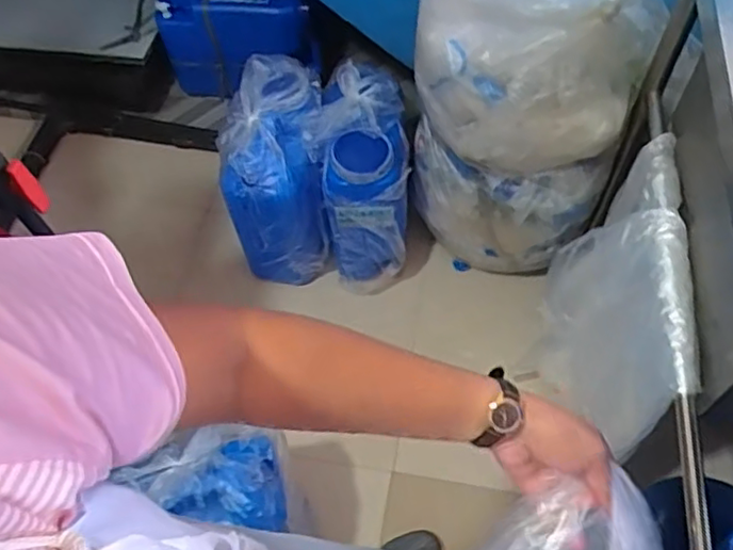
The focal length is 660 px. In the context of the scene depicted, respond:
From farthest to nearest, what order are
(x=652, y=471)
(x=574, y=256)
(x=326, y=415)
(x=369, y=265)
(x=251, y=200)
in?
(x=369, y=265)
(x=251, y=200)
(x=574, y=256)
(x=652, y=471)
(x=326, y=415)

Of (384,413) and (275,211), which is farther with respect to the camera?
(275,211)

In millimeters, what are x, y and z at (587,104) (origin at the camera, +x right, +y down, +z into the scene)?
(373, -287, 1117)

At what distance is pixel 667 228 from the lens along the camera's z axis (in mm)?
1024

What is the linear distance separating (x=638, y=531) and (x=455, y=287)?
1.207 m

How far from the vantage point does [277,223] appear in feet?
4.787

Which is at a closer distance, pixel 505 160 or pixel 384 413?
pixel 384 413

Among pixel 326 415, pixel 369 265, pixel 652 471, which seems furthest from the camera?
pixel 369 265

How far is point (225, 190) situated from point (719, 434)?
1161 millimetres

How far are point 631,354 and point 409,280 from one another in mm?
783

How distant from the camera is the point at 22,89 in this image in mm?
2093

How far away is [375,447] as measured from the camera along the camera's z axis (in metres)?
1.449

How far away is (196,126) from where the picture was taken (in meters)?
1.966

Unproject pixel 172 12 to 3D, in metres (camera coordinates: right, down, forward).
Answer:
(-0.555, -0.750, 1.892)

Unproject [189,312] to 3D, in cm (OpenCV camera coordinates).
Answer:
(-11.6, 2.5, 43.3)

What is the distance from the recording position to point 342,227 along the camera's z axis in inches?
58.02

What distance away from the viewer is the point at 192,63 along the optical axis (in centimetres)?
202.4

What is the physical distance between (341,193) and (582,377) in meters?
0.602

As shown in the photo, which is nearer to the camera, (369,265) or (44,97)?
(369,265)

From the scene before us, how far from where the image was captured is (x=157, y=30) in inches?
76.66

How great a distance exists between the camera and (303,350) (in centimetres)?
46.3

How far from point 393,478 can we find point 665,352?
2.323 feet

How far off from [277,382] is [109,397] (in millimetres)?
164
